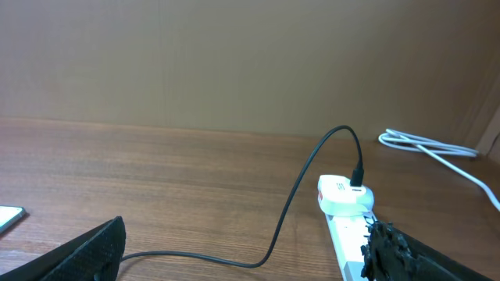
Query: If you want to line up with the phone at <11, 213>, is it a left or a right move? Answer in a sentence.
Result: With the gripper as reference, the phone at <11, 213> sits to the left.
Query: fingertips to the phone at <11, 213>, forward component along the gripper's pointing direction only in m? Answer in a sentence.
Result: The along-axis distance from the fingertips to the phone at <11, 213> works out to 0.188 metres.
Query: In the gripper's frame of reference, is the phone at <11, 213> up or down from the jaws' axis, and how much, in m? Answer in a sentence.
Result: The gripper's vertical error to the phone at <11, 213>, expressed in its own frame, is 0.156 metres down.
